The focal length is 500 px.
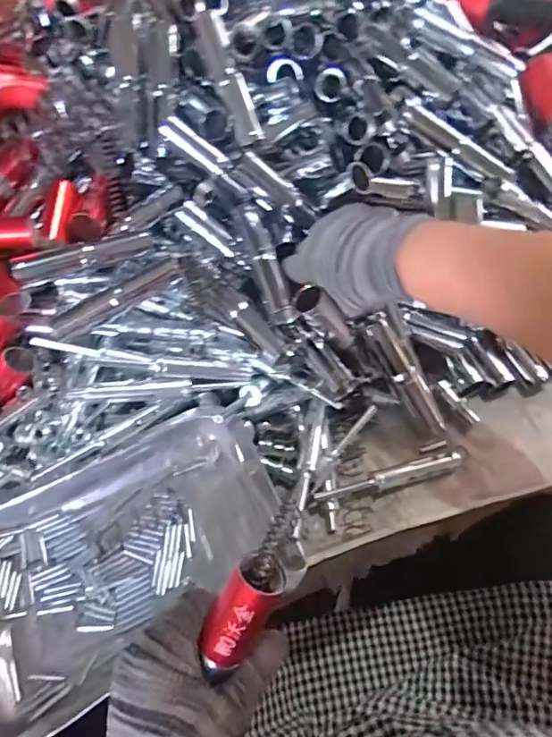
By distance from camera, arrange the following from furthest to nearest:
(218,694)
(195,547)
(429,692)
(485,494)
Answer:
(429,692)
(485,494)
(195,547)
(218,694)

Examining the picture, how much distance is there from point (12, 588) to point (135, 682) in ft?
0.642

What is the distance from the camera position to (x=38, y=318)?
0.475m

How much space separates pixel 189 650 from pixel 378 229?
1.002ft

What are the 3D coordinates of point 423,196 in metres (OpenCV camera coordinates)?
(0.145, -0.169, 0.492)

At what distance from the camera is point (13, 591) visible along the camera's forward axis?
0.405 meters

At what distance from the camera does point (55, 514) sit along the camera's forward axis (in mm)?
439

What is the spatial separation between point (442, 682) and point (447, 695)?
1.4 centimetres

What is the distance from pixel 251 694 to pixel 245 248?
35.6 centimetres

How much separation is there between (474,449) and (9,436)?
0.433 meters

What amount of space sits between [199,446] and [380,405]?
0.594ft

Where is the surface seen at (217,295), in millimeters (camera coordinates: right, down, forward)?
(-54, -67, 462)

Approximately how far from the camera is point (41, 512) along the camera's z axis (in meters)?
0.442

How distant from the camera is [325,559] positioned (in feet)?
1.365

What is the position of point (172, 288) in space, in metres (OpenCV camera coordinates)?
(-0.096, -0.074, 0.465)

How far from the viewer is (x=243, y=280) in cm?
48.9

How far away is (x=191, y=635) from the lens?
0.909ft

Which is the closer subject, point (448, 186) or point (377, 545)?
point (377, 545)

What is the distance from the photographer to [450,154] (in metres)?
0.508

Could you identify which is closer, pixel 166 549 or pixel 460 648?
pixel 166 549

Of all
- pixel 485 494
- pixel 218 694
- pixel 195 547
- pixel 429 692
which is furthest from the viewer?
pixel 429 692

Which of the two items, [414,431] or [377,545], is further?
[414,431]

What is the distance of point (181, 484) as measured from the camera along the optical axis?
445 millimetres
